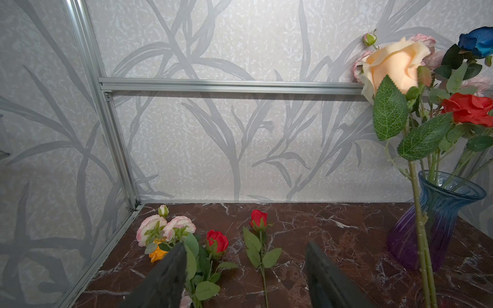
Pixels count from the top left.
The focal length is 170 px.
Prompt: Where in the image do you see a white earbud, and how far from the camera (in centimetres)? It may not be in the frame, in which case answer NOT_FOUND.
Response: NOT_FOUND

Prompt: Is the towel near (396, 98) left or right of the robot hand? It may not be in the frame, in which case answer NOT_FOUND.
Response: NOT_FOUND

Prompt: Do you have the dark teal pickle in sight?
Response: No

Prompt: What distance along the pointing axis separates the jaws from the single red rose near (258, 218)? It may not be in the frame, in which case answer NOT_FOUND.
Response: 31.9 centimetres

